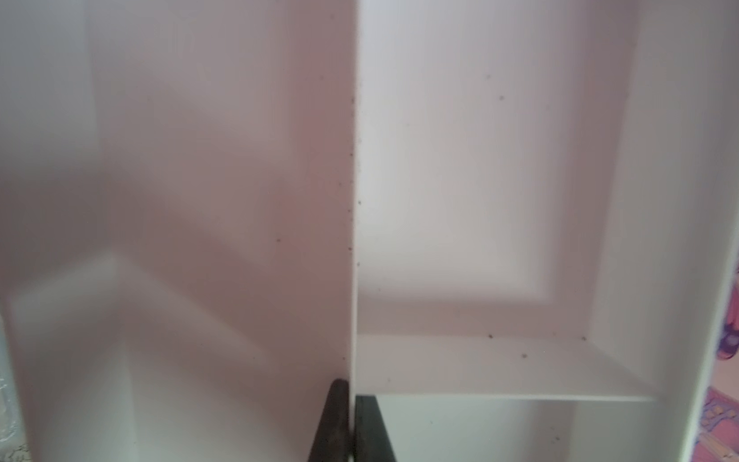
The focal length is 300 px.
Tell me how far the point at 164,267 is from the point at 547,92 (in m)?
0.12

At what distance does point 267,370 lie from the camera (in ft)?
0.29

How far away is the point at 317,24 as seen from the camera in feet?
0.24

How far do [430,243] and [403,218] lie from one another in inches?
0.41

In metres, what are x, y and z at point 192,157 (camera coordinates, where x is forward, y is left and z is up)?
(0.081, 0.049, 0.019)

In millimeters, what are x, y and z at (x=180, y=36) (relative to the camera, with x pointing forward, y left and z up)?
(75, 50, 48)

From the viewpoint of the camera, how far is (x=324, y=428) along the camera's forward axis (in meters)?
0.07

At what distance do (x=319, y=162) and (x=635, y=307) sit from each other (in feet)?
0.30

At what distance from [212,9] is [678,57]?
11.5 cm

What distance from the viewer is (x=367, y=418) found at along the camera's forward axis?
0.08m

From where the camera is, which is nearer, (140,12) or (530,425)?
(140,12)

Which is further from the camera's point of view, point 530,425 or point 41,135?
point 530,425

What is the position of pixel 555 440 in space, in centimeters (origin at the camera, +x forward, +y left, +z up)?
(9.5, -5.7, -6.0)

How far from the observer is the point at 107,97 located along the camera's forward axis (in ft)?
0.25

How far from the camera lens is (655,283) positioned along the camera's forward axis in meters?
0.08

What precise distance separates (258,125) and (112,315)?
0.224 feet

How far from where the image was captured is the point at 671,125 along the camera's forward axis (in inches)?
3.04

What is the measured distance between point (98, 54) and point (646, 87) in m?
0.14

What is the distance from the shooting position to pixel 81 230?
78 millimetres

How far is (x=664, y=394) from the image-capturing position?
0.265 feet
